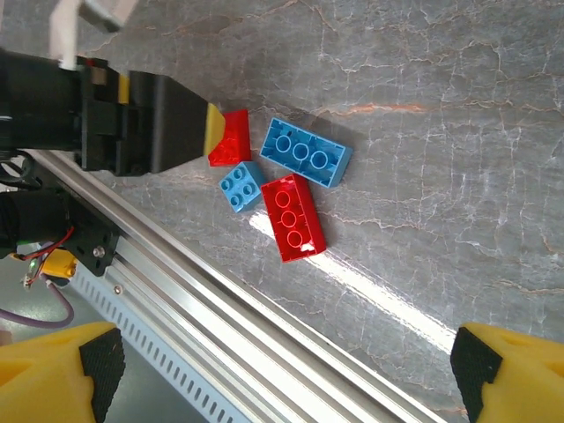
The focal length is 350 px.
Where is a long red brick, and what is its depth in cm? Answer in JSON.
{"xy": [293, 216], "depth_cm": 27.2}
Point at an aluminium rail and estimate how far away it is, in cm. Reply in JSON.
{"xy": [264, 326], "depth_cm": 31.5}
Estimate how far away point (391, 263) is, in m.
0.254
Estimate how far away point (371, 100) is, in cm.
25.1
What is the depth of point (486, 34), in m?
0.215
